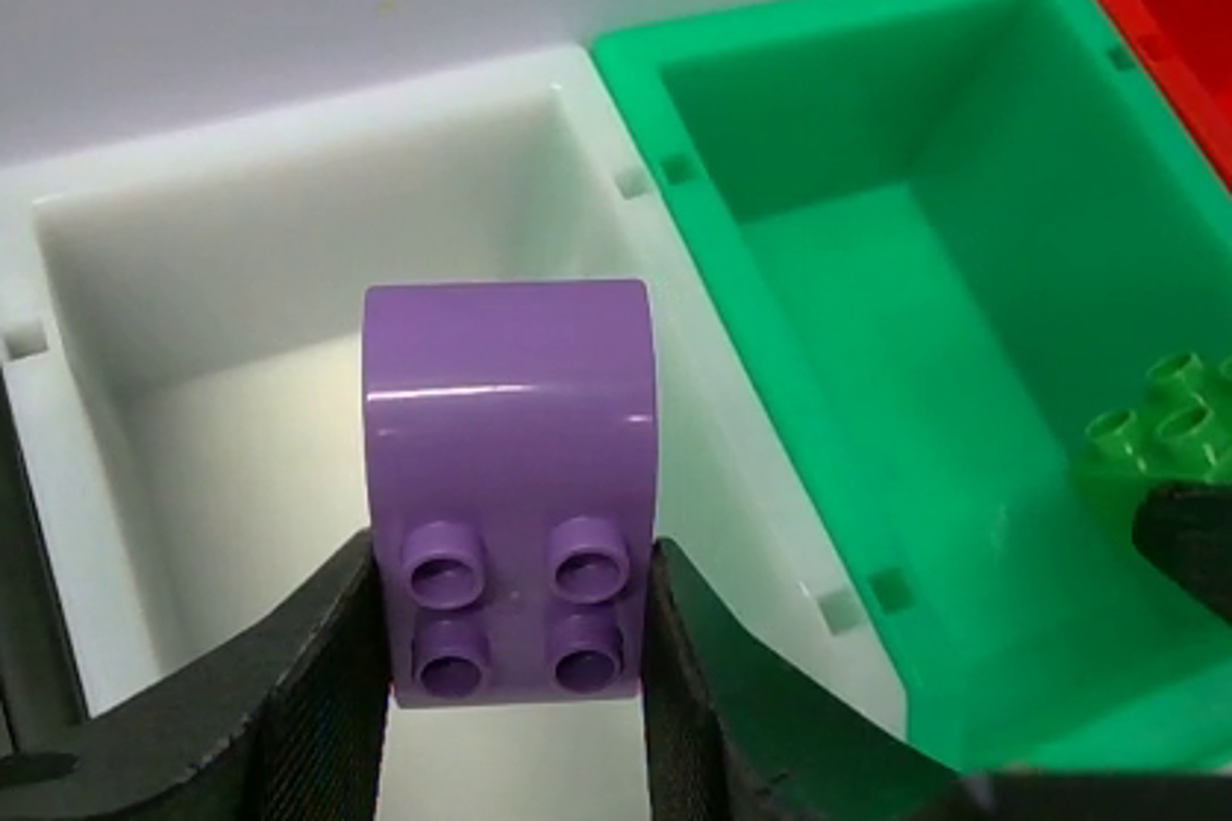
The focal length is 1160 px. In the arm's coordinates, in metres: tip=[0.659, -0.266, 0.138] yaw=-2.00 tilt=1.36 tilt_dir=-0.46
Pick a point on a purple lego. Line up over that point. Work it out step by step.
Purple lego: pixel (513, 392)
Where the gripper would land: (517, 558)
Error right in the image ≈ -0.004 m
Error up in the image ≈ 0.006 m
Image right, in the arm's axes = (cos(yaw), sin(yaw)) = (cos(-2.00), sin(-2.00)) = (-0.416, -0.909)
Image up, in the arm's axes = (-sin(yaw), cos(yaw)) = (0.909, -0.416)
Move = error right × image right + error up × image up = -0.004 × (-0.416, -0.909) + 0.006 × (0.909, -0.416) = (0.007, 0.001) m
Target = tip + move = (0.659, -0.266) + (0.007, 0.001) = (0.666, -0.265) m
Length of the move = √(0.007² + 0.001²) = 0.007 m
Lined up before moving (within 0.02 m)? 0.007 < 0.02, so yes
